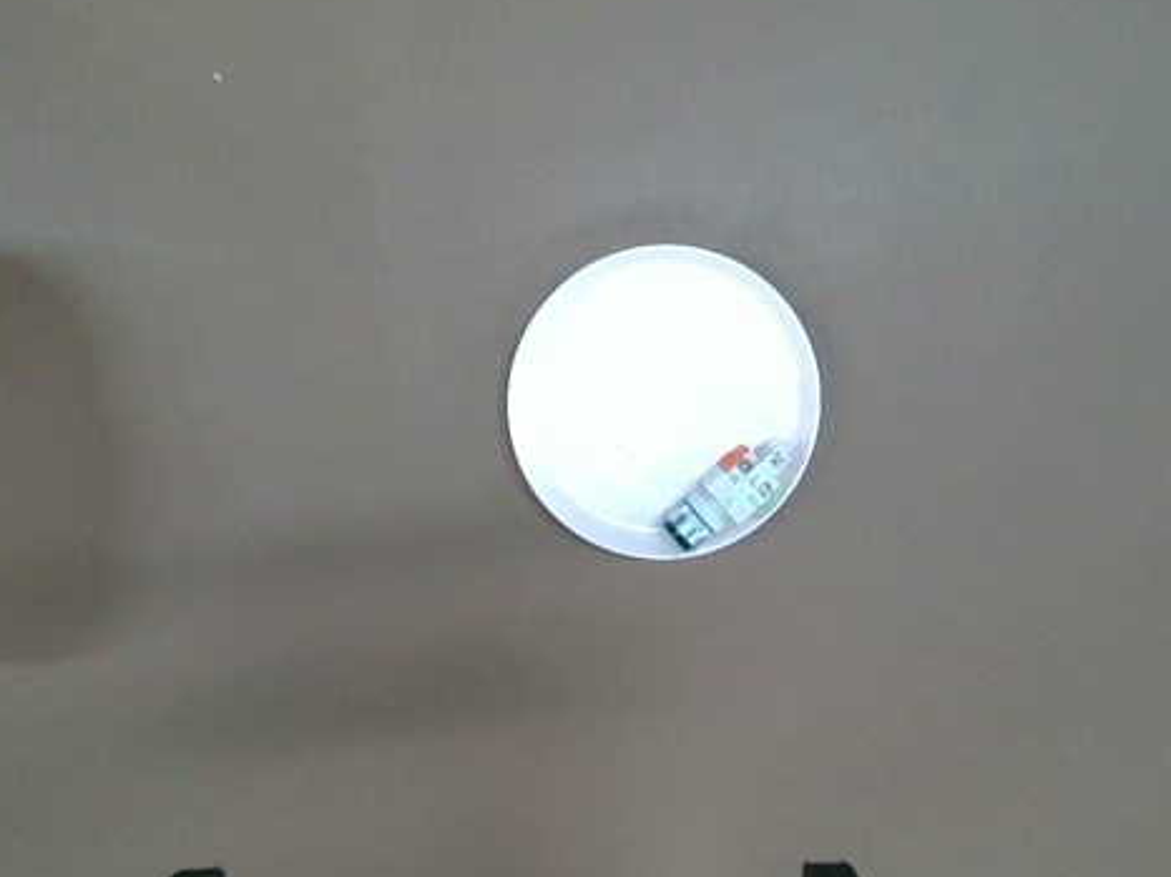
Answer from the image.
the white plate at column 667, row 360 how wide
It's about 185 mm across.
